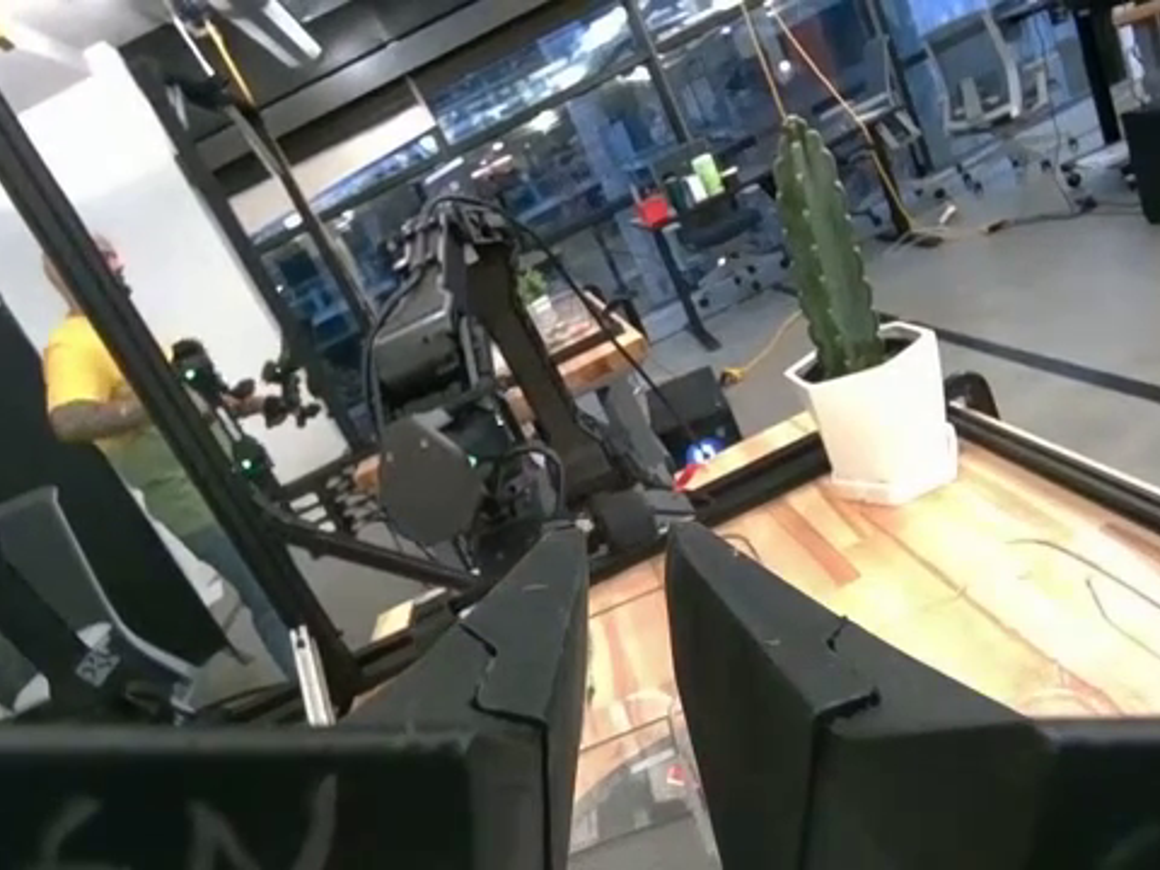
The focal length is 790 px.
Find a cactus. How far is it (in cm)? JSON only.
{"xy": [815, 213], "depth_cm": 69.7}
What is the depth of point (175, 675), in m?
2.08
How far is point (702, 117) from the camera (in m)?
4.72
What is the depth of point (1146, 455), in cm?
196.6
